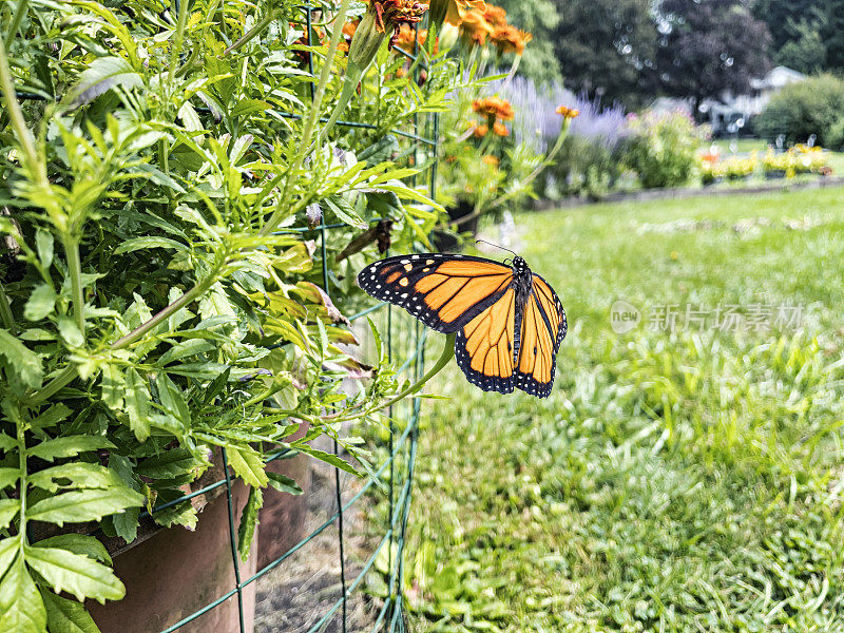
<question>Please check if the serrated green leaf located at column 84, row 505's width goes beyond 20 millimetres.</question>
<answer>no</answer>
